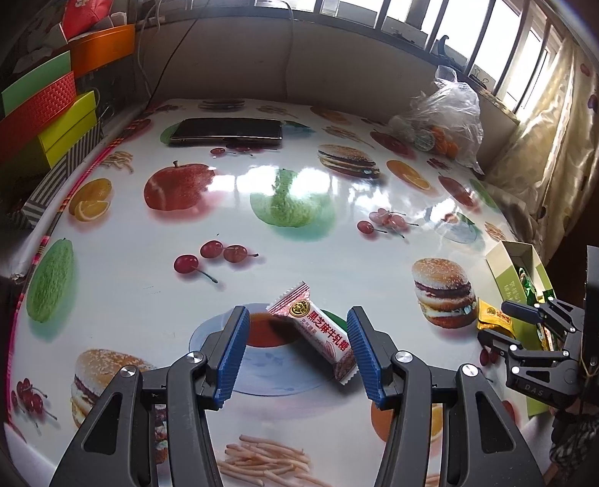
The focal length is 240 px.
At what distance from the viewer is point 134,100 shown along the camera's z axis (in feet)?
1.17

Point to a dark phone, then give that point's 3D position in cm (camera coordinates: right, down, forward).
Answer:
[226, 130], at (-10.4, -16.3, 29.8)

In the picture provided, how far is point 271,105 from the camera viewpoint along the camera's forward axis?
1.327 feet

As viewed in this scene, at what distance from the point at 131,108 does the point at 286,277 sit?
0.51 m

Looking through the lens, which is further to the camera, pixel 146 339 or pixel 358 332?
pixel 146 339

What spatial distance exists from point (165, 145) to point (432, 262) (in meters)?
0.37

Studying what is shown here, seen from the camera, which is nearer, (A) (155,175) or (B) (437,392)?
(B) (437,392)

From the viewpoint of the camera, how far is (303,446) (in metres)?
0.11

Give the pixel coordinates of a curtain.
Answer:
(546, 149)

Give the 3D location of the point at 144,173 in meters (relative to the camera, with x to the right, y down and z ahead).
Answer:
(-0.185, -0.086, 0.228)

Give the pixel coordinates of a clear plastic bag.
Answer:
[447,122]

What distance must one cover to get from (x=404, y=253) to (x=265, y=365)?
170mm

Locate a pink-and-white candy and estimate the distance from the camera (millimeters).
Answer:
[317,332], 141 millimeters

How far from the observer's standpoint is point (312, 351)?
149mm

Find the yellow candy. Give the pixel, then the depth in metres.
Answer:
(493, 319), 0.175 metres

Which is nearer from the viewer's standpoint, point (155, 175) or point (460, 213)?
point (155, 175)

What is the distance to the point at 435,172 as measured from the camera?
0.37 metres

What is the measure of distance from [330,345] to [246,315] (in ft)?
0.20

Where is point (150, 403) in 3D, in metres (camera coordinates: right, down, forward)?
(-0.055, 0.058, 0.058)

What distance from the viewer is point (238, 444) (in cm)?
10.2

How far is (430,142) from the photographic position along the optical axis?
41.5 cm

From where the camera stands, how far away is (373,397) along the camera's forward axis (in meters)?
0.07
